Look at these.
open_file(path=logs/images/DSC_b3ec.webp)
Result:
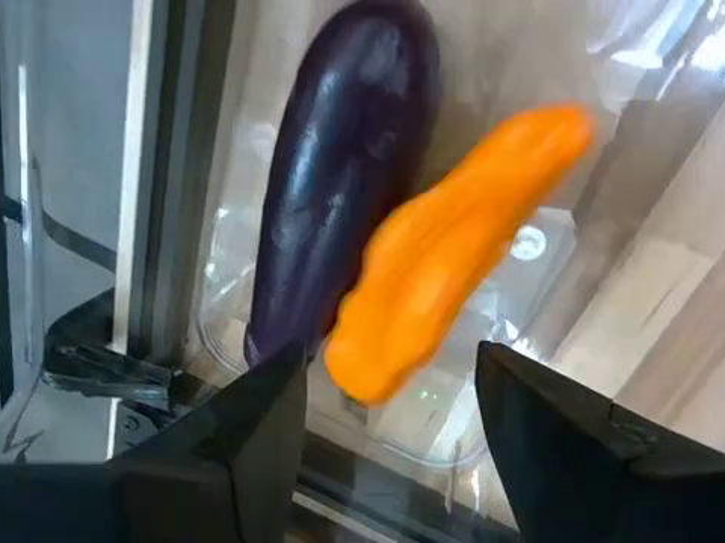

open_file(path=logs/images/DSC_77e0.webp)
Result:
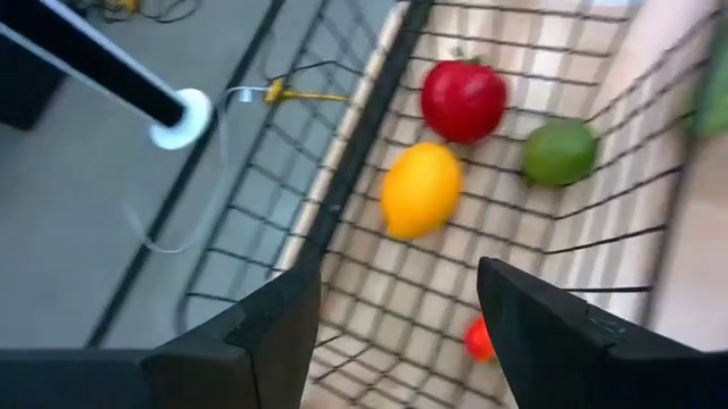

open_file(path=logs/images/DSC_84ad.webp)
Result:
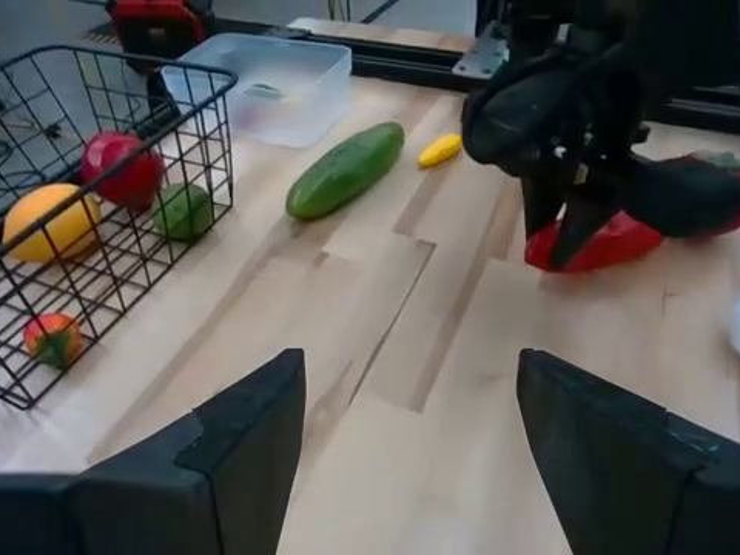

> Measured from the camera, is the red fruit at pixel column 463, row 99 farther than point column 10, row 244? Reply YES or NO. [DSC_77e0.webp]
NO
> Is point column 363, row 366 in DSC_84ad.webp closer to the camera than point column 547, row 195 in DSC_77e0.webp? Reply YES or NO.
NO
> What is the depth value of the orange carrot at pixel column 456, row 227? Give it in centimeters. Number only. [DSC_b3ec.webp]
14.1
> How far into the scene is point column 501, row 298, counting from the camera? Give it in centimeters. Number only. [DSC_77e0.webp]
9.0
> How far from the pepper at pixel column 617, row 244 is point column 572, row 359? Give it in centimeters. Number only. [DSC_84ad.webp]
10.5
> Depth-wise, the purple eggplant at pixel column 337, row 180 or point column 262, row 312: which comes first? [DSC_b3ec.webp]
purple eggplant at pixel column 337, row 180
